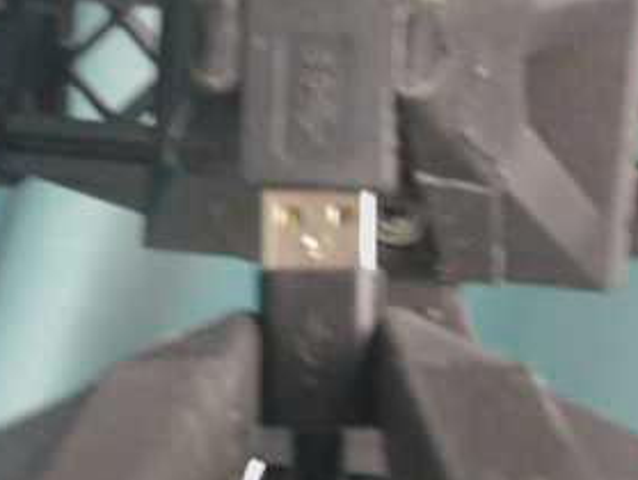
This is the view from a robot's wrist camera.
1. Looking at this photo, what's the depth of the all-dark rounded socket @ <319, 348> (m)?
0.159 m
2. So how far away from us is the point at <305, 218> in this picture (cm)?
15.9 cm
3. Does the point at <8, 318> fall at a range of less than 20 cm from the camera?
no
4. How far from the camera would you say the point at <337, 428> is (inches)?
6.3 in
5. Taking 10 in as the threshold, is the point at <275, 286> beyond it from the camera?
no
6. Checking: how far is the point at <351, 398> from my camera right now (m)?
0.159 m
